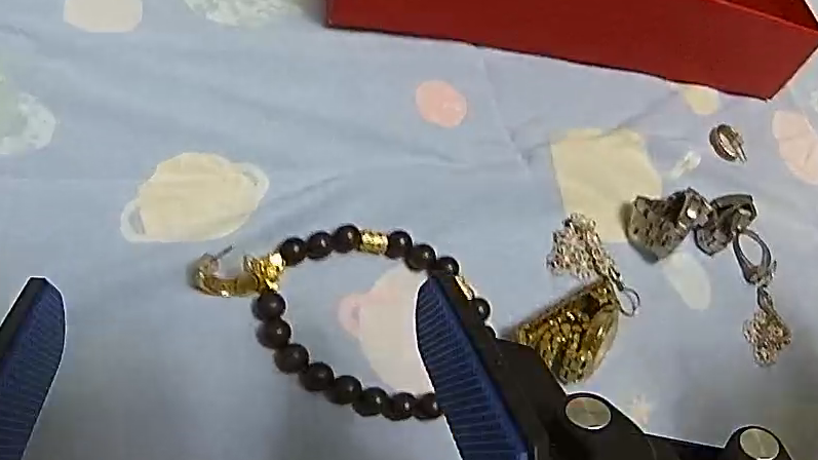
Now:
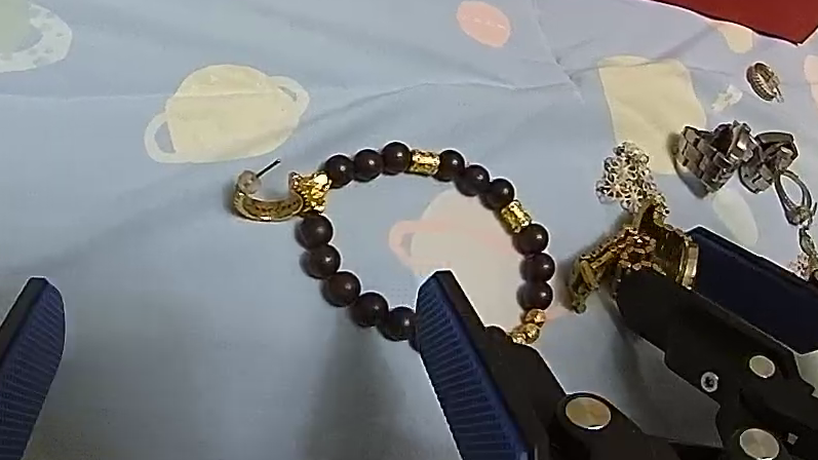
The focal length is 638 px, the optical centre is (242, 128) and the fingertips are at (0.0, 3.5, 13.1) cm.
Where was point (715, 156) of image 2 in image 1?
[663, 225]
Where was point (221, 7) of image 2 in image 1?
[192, 96]
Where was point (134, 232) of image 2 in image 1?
[108, 304]
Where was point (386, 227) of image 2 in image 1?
[336, 301]
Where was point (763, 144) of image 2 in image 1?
[718, 208]
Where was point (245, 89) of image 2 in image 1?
[211, 175]
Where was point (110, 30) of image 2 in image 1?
[90, 118]
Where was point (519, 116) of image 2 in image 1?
[469, 195]
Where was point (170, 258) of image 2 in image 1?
[139, 327]
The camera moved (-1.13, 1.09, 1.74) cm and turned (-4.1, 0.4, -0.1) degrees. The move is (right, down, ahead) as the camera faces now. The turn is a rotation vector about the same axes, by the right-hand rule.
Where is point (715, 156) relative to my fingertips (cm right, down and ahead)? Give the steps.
In image 1: (663, 225)
Lens distortion: too large to triangulate
Depth: about 16.1 cm
Right of the camera: about 14.9 cm
Down from the camera: about 0.9 cm
From the fingertips = (right, down, depth) - fingertips = (14.9, 0.9, 16.1) - (0.0, 3.5, 13.1) = (14.9, -2.6, 3.0) cm
If I closed now, would that point be between the fingertips? no
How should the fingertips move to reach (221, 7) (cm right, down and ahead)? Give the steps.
In image 1: (192, 96)
Lens distortion: small
With the camera's turn undone = (192, 96) rotated by (4.1, -0.4, 0.1) degrees = (187, 50)
Parallax in y = 50 - 7 = 43 px
Pixels from centre = 50 - 128 = -78 px
Depth = (focal length * move down - pixels from centre * move ahead) / parallax = (638 * 1.09 - (-78) * 1.74) / 43 = (695.42 - (-135.72)) / 43 = 831.14 / 43 = 19.3 cm
Right of the camera = (x - centre x) * depth / focal length = (221 - 242) * 19.3 / 638 = -0.6 cm
Down from the camera = (y - centre y) * depth / focal length = (7 - 128) * 19.3 / 638 = -3.7 cm
From the fingertips = (right, down, depth) - fingertips = (-0.6, -3.7, 19.3) - (0.0, 3.5, 13.1) = (-0.6, -7.2, 6.2) cm
If I closed now, would that point be between the fingertips? no
